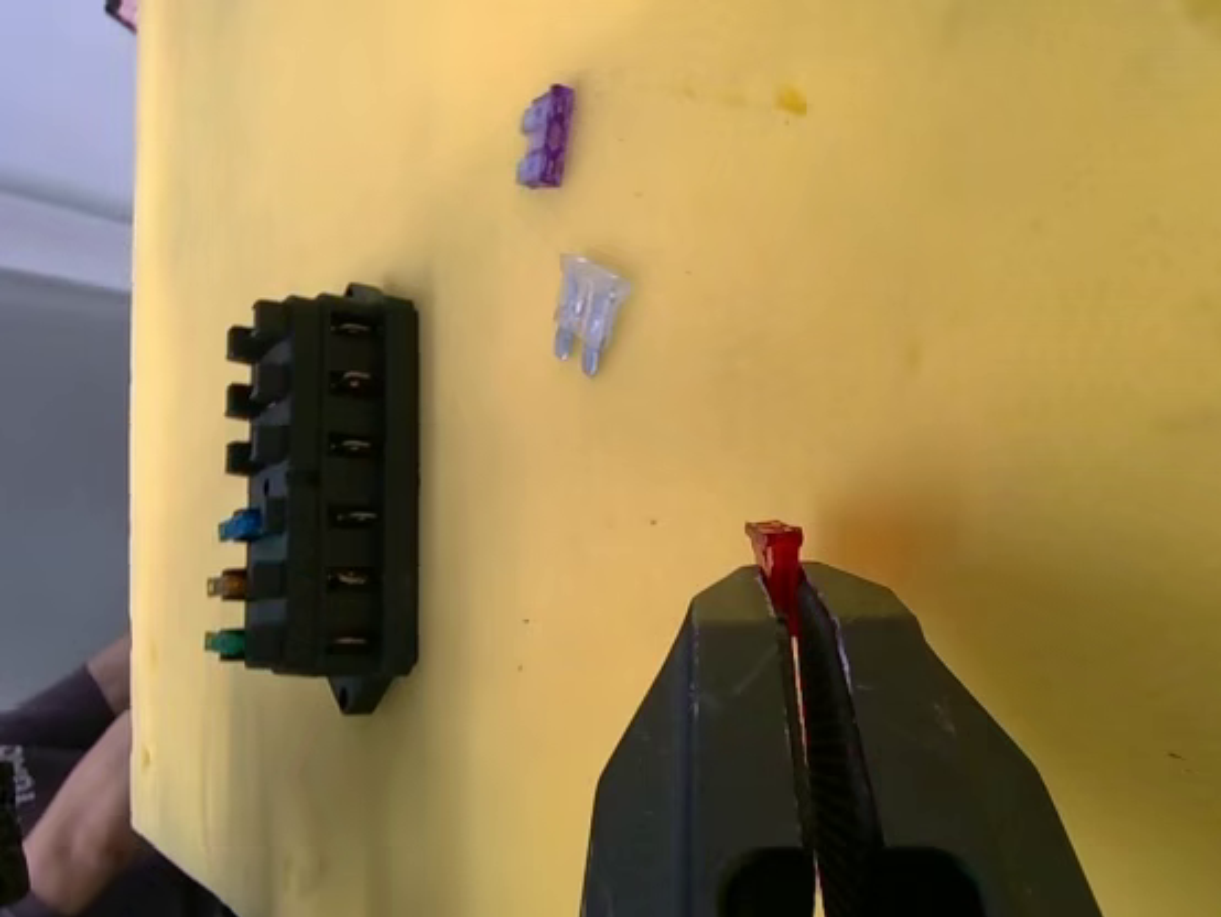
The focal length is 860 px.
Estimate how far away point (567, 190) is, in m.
0.167
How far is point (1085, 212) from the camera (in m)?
0.090
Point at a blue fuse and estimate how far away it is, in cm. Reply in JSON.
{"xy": [243, 527], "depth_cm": 21.3}
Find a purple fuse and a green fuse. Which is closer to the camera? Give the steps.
Purple fuse: at (552, 111), depth ≈ 16.6 cm
Green fuse: at (228, 640), depth ≈ 20.8 cm
Comparison: 16.6 < 20.8
Closer: purple fuse
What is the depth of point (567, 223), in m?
0.167
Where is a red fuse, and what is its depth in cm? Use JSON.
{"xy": [776, 541], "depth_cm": 9.9}
